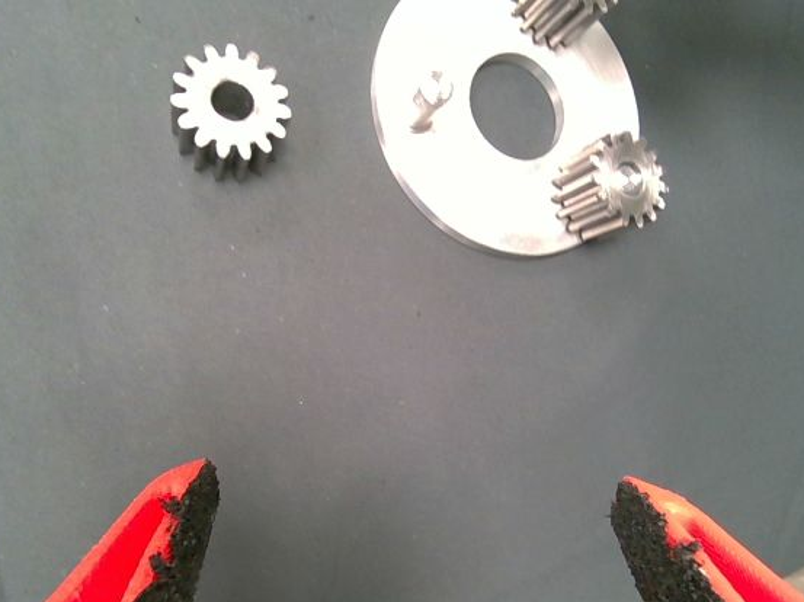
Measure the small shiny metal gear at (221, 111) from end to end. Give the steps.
Physical span ≈ 4.2 cm
Edge pixels: (171, 115), (289, 108)
Span in pixels = √((289 - 171)² + (115 - 108)²) = 118 px
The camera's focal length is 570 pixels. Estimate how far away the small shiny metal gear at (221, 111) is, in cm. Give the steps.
Distance = focal length × physical span / span in pixels = 570 × 4.2 / 118 = 20.3 cm
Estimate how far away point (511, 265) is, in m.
0.255
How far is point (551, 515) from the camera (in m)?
0.254
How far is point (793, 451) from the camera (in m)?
0.302
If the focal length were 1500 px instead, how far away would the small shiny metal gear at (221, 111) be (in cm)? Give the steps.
Distance = focal length × physical span / span in pixels = 1500 × 4.2 / 118 = 53.4 cm
